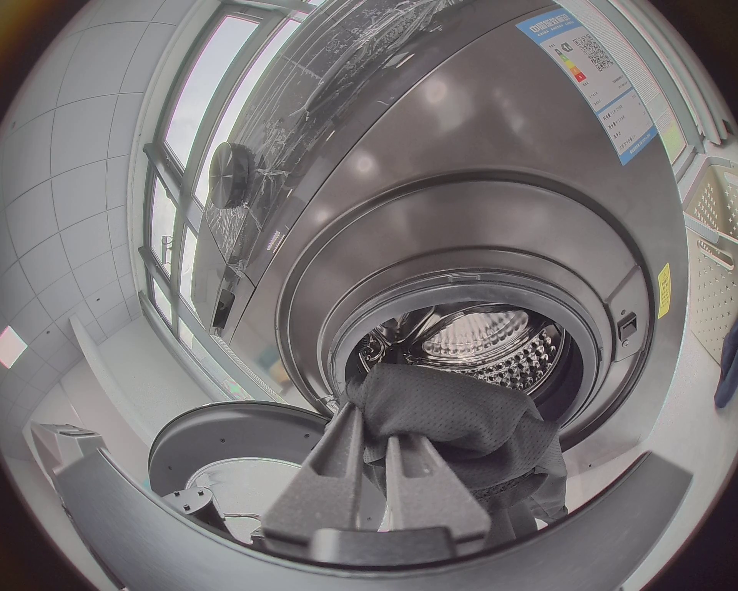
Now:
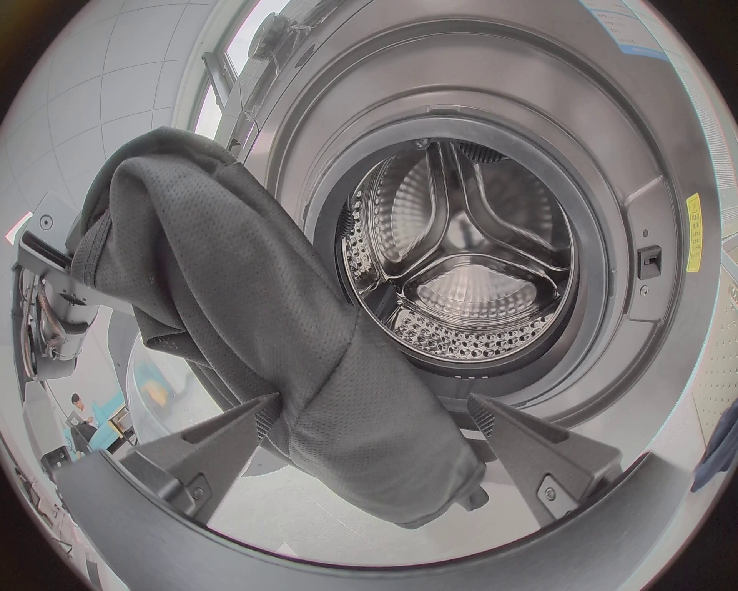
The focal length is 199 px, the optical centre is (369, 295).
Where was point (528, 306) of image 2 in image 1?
[525, 330]
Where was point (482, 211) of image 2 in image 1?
hidden
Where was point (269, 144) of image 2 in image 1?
[271, 299]
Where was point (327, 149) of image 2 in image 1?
[343, 307]
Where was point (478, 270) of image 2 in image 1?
[473, 316]
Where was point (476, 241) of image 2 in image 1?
hidden
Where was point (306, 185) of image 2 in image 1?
[325, 334]
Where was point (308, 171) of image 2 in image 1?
[324, 323]
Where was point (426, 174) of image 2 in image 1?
hidden
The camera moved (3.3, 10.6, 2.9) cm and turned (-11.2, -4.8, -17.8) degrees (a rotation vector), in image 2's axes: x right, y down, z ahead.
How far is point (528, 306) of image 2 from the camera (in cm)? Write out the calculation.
Same point in image 1: (525, 330)
Lens distortion: too large to triangulate
Depth by eye ≈ 37.5 cm
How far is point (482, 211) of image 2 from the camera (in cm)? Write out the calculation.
Same point in image 1: hidden, so can't triangulate
Depth by eye ≈ 34.3 cm
